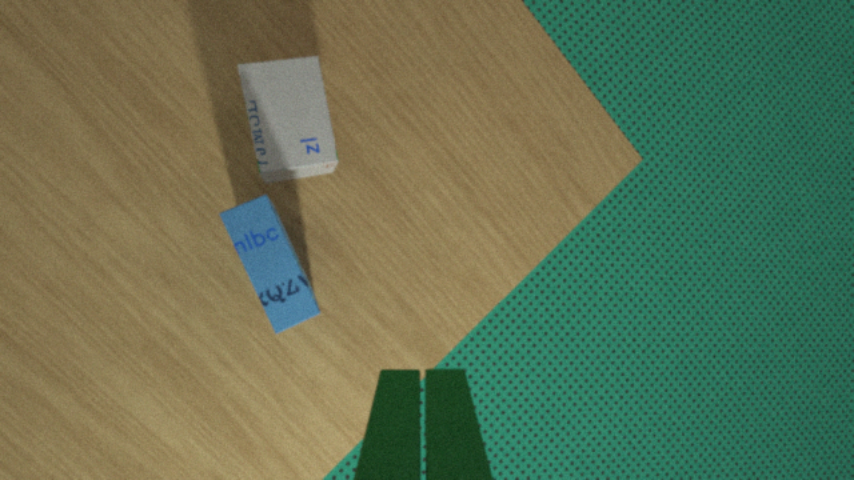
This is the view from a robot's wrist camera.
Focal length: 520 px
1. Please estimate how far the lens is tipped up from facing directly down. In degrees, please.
14 degrees
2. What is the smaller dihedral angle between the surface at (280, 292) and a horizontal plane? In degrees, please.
0 degrees
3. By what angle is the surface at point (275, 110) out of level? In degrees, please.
0 degrees
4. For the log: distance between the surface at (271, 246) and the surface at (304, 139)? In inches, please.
3.6 in
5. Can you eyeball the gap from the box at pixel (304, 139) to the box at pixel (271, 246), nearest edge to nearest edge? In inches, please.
0.7 in
